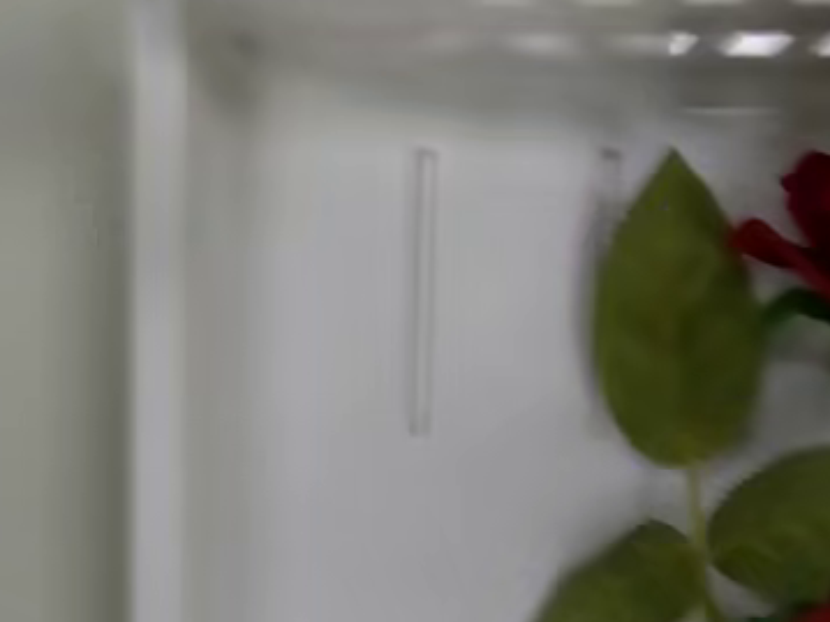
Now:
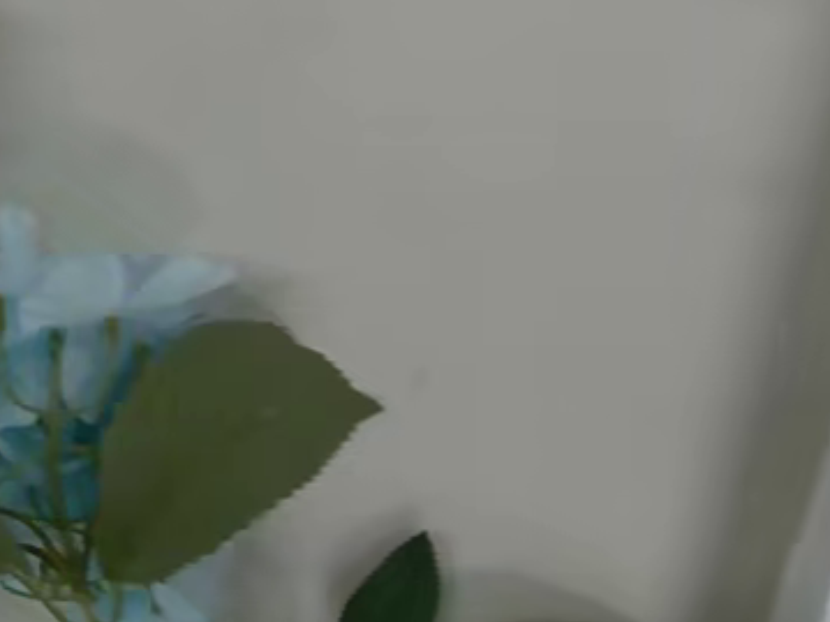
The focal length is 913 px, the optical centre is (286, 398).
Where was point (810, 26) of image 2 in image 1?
[83, 191]
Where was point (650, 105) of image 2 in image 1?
out of view
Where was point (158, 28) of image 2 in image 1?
out of view
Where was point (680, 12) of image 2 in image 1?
out of view
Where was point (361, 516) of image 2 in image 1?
out of view
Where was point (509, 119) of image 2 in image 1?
out of view
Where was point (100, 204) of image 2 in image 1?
out of view
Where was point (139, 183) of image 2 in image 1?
out of view
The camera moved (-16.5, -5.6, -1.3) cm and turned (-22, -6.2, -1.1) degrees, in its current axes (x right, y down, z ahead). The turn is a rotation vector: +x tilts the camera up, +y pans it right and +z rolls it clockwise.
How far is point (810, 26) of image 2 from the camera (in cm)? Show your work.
Match in image 1: (83, 191)
Lens distortion: small
With the camera's turn undone = (83, 191) rotated by (22, 6.2, 1.1) degrees = (167, -231)
Shift in x = 167 - 810 = -643 px
Pixels from centre = 167 - 286 = -119 px
Depth = (focal length · move right - pixels from centre · move ahead) / shift = (913 · (-16.5) - (-119) · (-1.3)) / (-643) = (-15064.5 - 154.7) / (-643) = -15219.2 / (-643) = 23.7 cm
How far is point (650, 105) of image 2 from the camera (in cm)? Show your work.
Match in image 1: out of view, so can't triangulate
Depth by eye ≈ 24.9 cm
